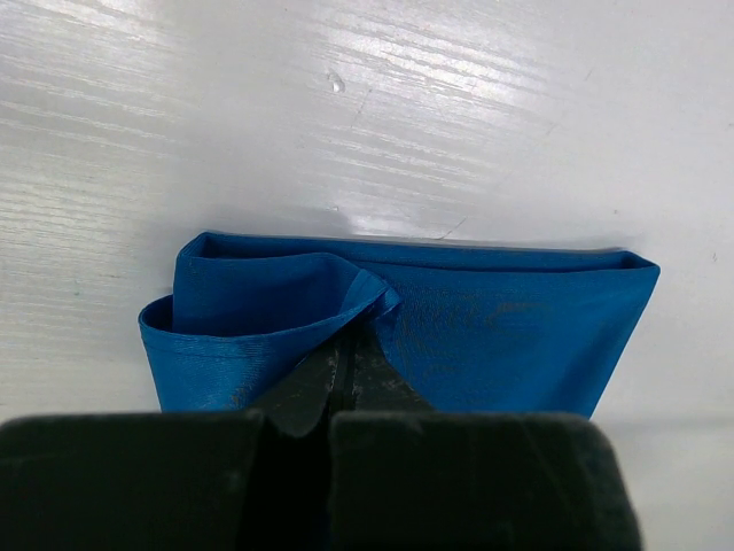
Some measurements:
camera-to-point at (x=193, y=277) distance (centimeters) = 12.2
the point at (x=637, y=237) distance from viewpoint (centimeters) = 16.9
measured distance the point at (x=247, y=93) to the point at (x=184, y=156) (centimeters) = 2.3
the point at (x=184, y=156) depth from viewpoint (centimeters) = 11.5
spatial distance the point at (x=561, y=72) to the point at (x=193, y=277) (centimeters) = 12.0
